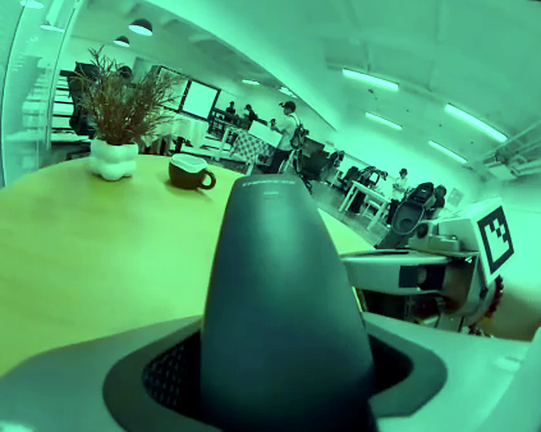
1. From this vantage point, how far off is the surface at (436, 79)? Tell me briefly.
279.8 cm.
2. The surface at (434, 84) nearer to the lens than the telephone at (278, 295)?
Nope.
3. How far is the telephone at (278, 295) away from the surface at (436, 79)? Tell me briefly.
It comes to 531.1 cm.
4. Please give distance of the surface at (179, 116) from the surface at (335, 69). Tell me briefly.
Close to 441.6 cm.
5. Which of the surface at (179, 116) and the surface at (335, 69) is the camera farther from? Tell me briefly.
The more distant is the surface at (335, 69).
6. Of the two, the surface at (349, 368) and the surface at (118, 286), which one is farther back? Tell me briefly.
The surface at (118, 286) lies farther out.
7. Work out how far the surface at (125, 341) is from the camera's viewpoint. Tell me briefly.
Roughly 6.3 cm.
